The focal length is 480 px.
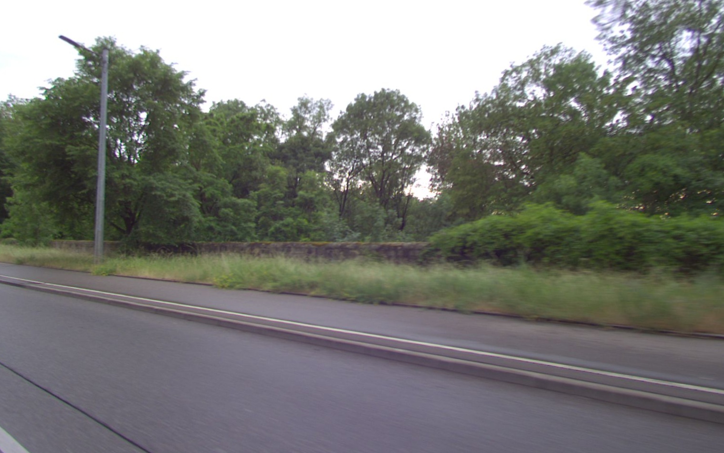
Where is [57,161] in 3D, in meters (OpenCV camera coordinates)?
(-14.93, -3.07, 22.40)

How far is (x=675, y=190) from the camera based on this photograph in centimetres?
2250

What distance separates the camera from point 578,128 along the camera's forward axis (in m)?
23.3

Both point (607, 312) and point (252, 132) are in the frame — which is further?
point (252, 132)

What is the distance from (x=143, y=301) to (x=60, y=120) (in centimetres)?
1449

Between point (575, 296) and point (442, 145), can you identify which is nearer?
point (575, 296)

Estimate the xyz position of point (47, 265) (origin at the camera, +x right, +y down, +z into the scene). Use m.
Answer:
(-14.20, 1.70, 20.68)

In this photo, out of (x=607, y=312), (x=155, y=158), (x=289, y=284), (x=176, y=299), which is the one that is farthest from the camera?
(x=155, y=158)

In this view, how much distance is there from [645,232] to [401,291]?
577 cm

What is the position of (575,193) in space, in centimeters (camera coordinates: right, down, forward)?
(916, -139, 2113)

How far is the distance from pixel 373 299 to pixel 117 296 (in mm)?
5873

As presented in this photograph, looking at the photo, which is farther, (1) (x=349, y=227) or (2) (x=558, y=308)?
(1) (x=349, y=227)

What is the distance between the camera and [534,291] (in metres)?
7.93

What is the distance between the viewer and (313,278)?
41.2 ft

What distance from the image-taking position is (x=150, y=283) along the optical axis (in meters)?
13.8

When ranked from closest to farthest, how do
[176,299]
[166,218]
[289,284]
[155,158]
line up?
[176,299]
[289,284]
[166,218]
[155,158]

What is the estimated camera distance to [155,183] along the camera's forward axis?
19466 millimetres

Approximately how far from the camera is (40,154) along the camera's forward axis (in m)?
21.0

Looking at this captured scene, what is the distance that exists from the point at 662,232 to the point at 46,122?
2237cm

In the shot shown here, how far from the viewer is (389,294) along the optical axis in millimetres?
9136

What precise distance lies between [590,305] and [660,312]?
0.84 meters

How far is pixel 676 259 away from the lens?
1054 centimetres

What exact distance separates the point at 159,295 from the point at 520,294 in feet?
25.4
